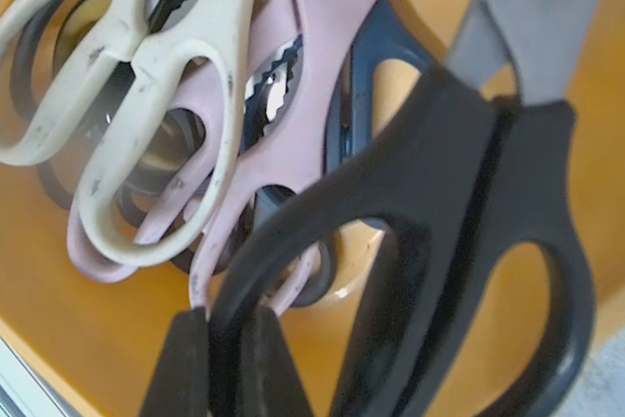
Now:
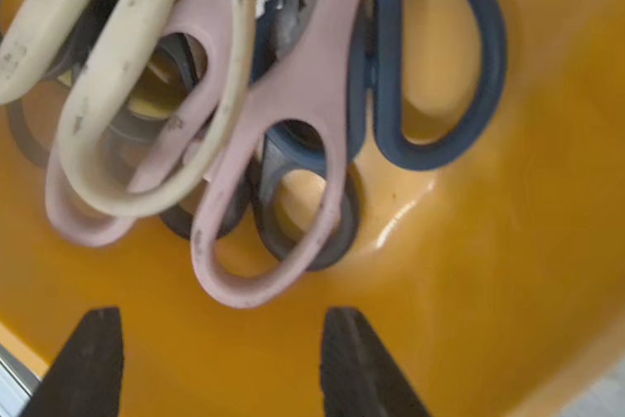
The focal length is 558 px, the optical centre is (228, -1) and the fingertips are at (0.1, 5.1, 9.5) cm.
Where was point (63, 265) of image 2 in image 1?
[80, 297]
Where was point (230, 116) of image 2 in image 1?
[221, 186]
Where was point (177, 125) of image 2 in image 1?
[179, 185]
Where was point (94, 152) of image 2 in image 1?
[107, 209]
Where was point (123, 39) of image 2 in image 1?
[134, 119]
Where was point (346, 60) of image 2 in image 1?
[323, 137]
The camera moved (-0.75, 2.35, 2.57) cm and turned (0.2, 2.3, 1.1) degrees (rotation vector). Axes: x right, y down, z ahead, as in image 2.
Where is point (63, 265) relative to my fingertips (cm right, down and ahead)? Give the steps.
Same point in image 1: (80, 297)
Lens distortion: small, but non-square pixels can throw off triangulation
Depth: about 15.2 cm
Right of the camera: about -4.5 cm
Down from the camera: about 6.7 cm
From the fingertips = (right, down, depth) - fingertips = (-4.5, 6.7, 15.2) - (0.1, 5.1, 9.5) = (-4.6, 1.6, 5.7) cm
Is that point where the fingertips would close? no
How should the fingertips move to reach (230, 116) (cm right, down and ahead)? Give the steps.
Same point in image 1: (221, 186)
Lens distortion: small, but non-square pixels can throw off triangulation
Depth: about 13.2 cm
Right of the camera: about 0.0 cm
Down from the camera: about 2.6 cm
From the fingertips = (right, down, depth) - fingertips = (0.0, 2.6, 13.2) - (0.1, 5.1, 9.5) = (-0.1, -2.5, 3.7) cm
Is that point where the fingertips would close? no
